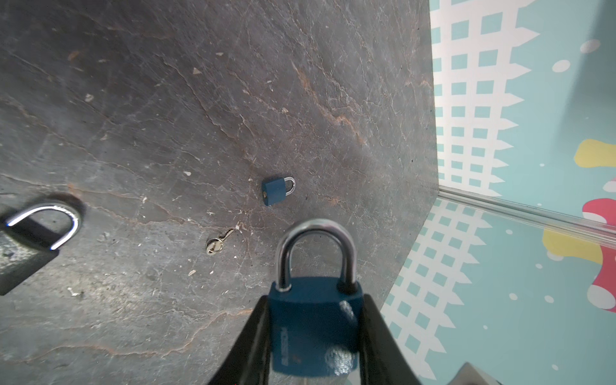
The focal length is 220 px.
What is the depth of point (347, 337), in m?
0.084
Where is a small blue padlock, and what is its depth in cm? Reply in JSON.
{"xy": [274, 191], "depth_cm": 23.5}
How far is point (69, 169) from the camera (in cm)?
13.4
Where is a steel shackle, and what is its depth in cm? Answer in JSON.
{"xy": [313, 226], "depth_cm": 8.2}
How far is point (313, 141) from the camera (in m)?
0.274
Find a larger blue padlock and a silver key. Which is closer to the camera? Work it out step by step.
Larger blue padlock: pixel (315, 309), depth ≈ 8.2 cm
Silver key: pixel (215, 243), depth ≈ 21.1 cm
Depths: 8.2 < 21.1
Answer: larger blue padlock
